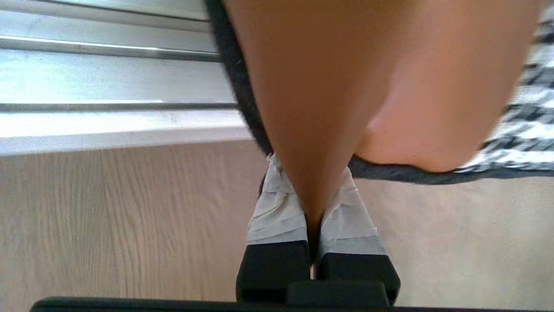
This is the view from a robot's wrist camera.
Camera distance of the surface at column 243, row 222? 13.2 in
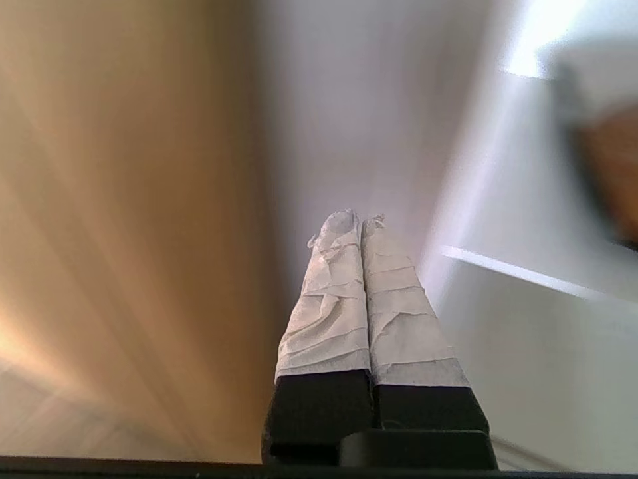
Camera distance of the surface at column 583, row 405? 32.3 in
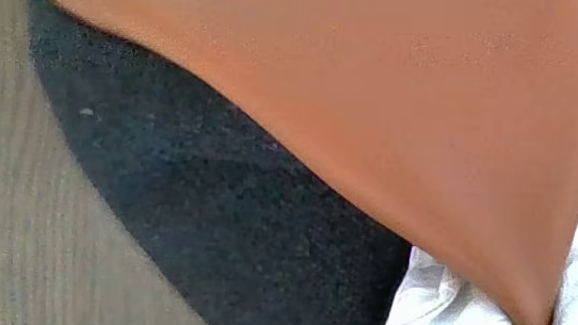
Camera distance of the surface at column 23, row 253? 20.3 in
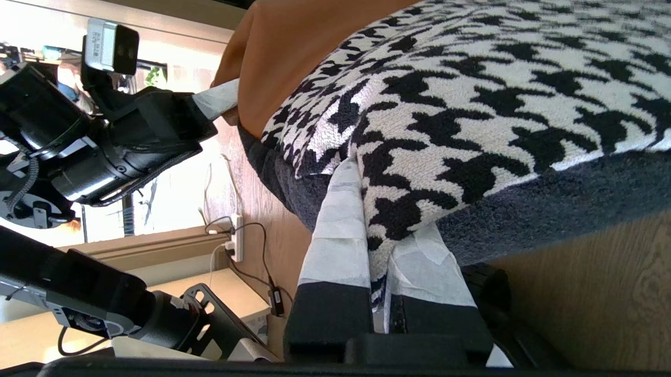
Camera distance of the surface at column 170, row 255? 56.9 in
